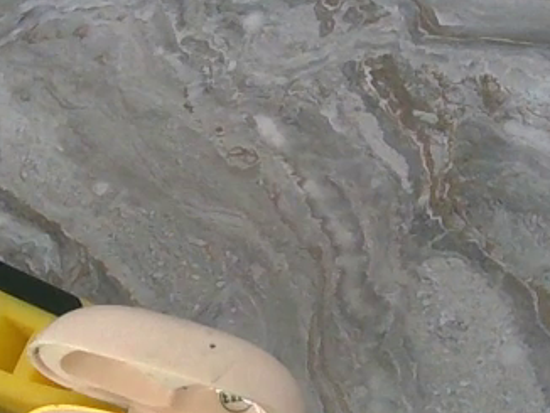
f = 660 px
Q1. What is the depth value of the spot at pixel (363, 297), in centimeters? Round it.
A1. 34 centimeters.

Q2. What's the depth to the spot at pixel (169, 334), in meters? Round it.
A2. 0.12 meters.

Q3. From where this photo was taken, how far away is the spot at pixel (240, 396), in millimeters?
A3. 112 millimeters.

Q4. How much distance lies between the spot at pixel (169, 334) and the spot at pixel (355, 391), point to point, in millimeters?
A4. 218 millimeters.

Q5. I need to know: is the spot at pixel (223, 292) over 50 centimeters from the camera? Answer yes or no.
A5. No.

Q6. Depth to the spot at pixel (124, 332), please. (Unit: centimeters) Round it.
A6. 12 centimeters.

